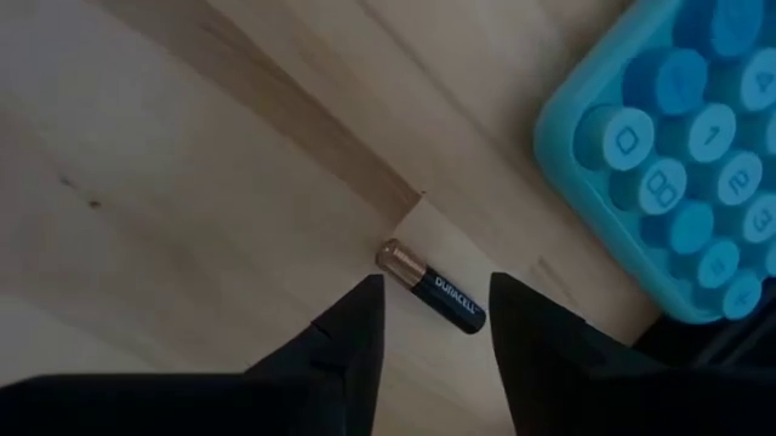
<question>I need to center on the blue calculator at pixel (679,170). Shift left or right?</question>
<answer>right</answer>
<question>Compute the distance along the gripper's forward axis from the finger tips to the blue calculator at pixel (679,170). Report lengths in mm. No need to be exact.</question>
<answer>about 6 millimeters</answer>
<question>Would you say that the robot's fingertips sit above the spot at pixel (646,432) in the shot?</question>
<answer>yes</answer>
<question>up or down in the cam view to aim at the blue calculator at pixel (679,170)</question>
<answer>up</answer>
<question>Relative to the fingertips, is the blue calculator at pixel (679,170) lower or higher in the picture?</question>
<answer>higher</answer>
